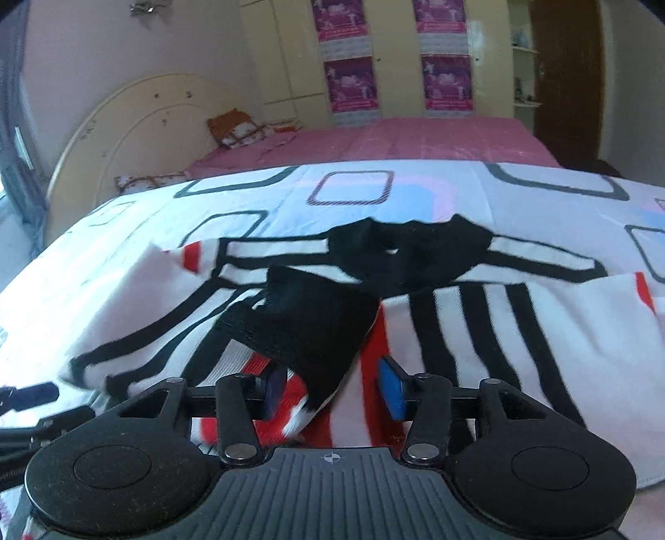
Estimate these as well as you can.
Next, the distance between the spot at (240, 52) and the spot at (447, 140). (in m) Answer: 1.80 metres.
From where this photo was taken, how far away is the spot at (240, 52)? (in m) Answer: 1.82 metres.
What's the distance from my viewpoint to the spot at (447, 140)? (in m) Answer: 1.23 metres.
what is distance of the spot at (501, 136) to the camera
(in m) Answer: 1.23 metres.
Would you say the spot at (509, 126) lies more than 0.6 metres from where the camera is? Answer: Yes.
